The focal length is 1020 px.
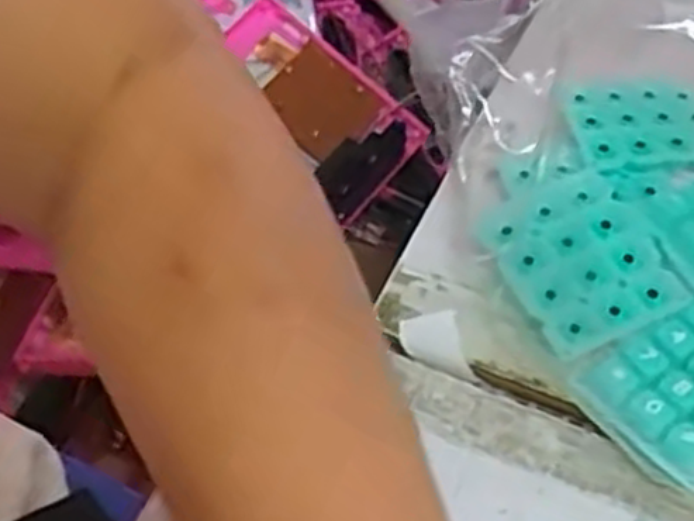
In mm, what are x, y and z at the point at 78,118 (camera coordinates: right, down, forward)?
(-71, -37, 265)

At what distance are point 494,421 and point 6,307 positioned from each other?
521 millimetres

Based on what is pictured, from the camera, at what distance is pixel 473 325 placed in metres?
0.341

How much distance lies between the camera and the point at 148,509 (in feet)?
1.037

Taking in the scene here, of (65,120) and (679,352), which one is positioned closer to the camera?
(65,120)

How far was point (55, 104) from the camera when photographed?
265 millimetres

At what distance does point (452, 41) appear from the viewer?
1.141ft

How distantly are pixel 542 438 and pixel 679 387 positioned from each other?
4.5 cm

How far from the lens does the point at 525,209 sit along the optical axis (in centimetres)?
35.6

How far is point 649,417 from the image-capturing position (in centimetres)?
30.9

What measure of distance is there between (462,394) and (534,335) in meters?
0.031

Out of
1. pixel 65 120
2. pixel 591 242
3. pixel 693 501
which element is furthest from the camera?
pixel 591 242

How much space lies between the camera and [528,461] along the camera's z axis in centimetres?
32.6

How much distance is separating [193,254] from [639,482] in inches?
6.40

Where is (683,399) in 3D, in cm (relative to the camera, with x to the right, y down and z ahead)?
(10.2, 4.2, 31.3)

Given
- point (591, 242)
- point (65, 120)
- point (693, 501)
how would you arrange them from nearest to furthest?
point (65, 120)
point (693, 501)
point (591, 242)

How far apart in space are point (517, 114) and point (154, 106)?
0.182 m

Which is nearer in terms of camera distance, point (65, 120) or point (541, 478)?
point (65, 120)

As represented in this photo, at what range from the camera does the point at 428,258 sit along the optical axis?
1.182 ft

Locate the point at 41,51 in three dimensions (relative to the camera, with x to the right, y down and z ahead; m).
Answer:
(-0.080, -0.055, 0.264)

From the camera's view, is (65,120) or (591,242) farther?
(591,242)

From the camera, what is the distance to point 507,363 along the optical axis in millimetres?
333

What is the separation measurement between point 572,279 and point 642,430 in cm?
5.5
